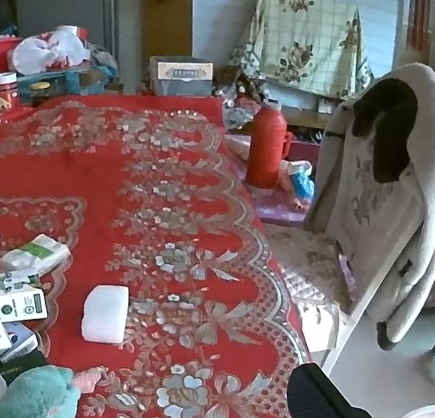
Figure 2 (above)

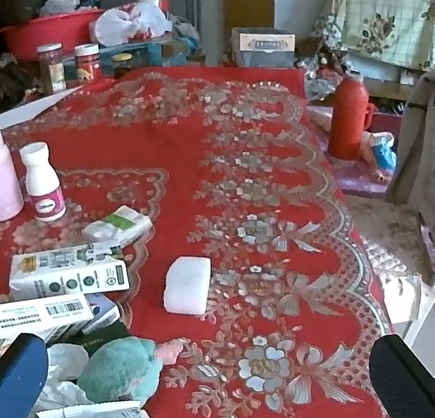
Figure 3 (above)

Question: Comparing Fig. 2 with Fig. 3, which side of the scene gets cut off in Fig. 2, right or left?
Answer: left

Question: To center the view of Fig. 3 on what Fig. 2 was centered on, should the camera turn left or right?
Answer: right

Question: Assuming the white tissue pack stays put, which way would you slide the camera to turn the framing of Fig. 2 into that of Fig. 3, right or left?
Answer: left

